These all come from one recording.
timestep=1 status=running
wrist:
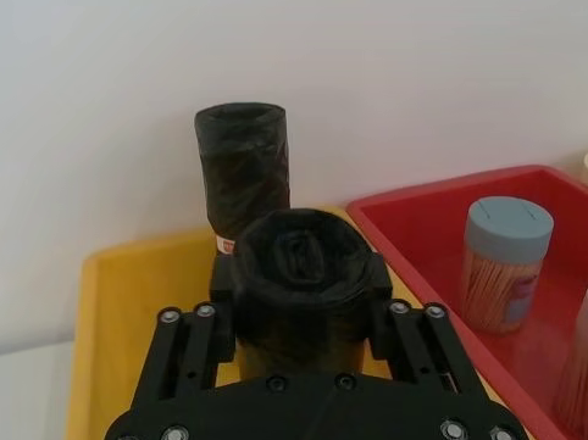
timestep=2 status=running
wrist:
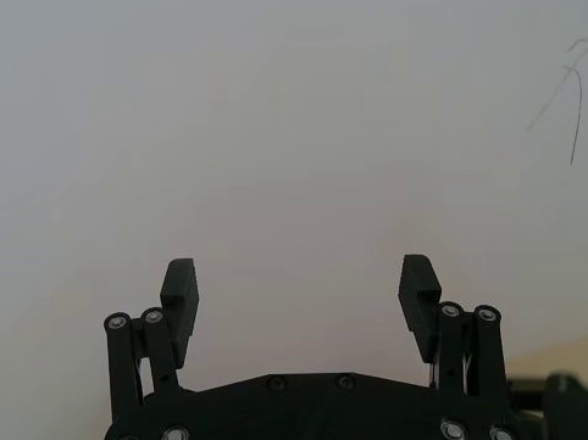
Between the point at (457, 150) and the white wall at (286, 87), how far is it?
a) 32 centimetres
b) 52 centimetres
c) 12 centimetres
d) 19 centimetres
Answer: d
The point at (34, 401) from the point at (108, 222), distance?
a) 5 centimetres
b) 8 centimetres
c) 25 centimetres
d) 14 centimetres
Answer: d
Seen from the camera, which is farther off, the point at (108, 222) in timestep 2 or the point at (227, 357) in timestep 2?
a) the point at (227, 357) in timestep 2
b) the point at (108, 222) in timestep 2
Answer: a
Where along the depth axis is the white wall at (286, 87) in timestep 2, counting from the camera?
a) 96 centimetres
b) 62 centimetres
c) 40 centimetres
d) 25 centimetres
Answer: c
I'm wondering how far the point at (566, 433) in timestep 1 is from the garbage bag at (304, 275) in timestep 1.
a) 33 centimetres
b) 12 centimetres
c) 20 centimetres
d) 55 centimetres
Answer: c
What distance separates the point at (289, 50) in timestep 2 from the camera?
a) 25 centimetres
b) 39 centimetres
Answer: b
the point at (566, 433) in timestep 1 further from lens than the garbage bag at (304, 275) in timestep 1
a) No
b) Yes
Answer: b
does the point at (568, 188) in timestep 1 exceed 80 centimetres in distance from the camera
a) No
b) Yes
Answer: a
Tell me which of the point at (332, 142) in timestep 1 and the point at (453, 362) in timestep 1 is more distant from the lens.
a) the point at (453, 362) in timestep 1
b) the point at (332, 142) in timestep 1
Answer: b
